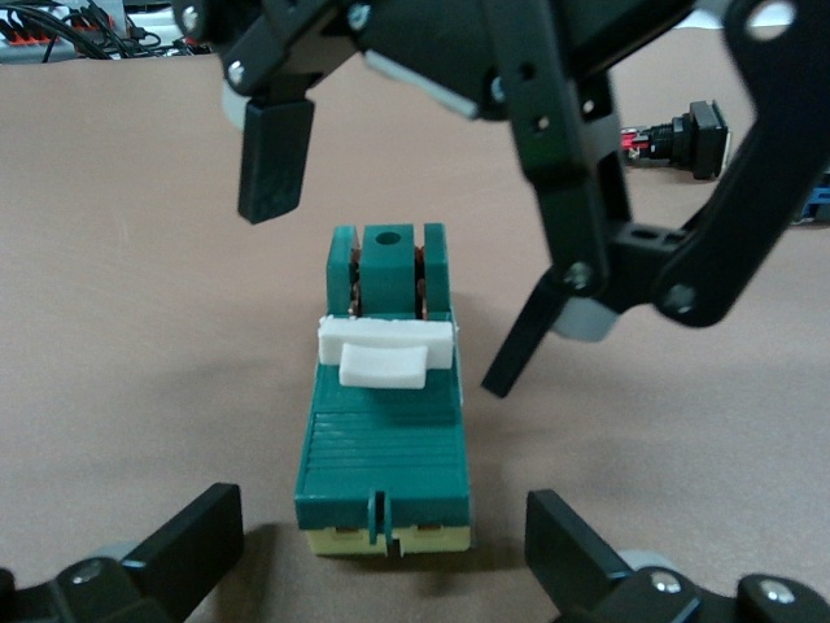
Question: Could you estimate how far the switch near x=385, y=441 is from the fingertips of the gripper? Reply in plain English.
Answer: The switch near x=385, y=441 sits 4.3 cm from the gripper's fingertips.

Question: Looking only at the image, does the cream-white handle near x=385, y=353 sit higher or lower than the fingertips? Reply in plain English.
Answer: In the image, the cream-white handle near x=385, y=353 appears higher than the fingertips.

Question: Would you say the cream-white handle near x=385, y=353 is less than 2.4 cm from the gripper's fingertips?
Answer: No

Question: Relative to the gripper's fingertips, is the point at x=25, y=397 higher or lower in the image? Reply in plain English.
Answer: The point at x=25, y=397 is higher in the image.

